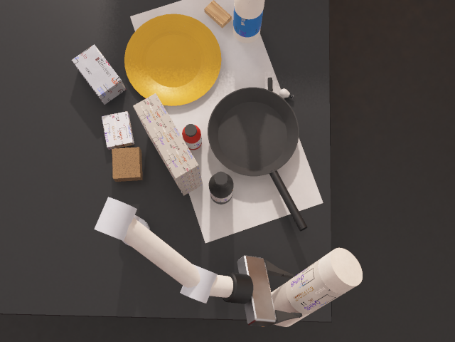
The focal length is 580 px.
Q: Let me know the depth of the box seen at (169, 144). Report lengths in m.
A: 1.28 m.
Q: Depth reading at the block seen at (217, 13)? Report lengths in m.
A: 1.60 m.
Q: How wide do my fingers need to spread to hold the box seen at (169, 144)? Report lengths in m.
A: 0.06 m.
